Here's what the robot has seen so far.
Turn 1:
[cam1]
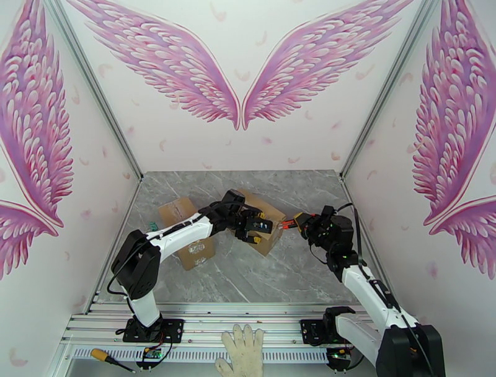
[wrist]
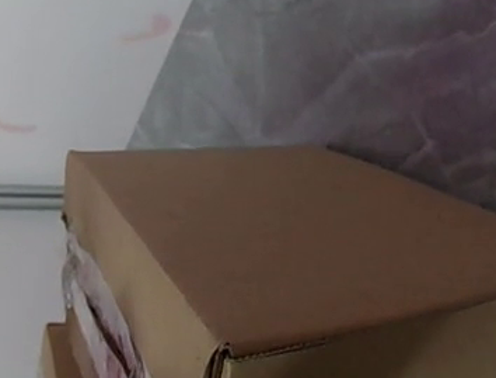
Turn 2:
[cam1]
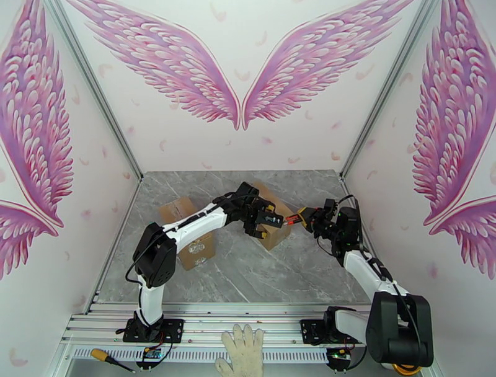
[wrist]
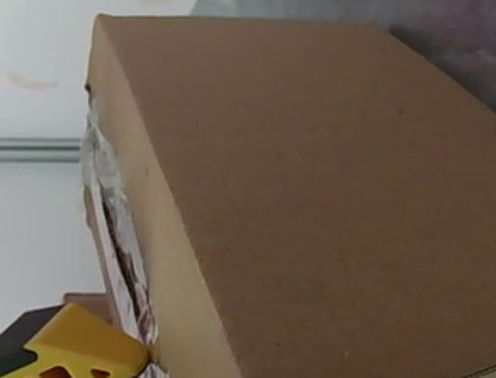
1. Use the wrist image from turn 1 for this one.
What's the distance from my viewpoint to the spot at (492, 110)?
260 mm.
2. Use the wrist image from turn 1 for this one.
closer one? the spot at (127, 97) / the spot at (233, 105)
The spot at (233, 105).
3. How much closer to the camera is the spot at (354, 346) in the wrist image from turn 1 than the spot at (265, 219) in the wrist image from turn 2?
26 mm.
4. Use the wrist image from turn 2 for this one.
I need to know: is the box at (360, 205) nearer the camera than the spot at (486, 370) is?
No.
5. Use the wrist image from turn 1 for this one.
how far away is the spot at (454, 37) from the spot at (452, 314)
179 mm.
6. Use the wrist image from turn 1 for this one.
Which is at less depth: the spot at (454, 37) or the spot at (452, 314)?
The spot at (452, 314).
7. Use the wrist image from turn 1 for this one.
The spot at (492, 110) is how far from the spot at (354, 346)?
172 mm.
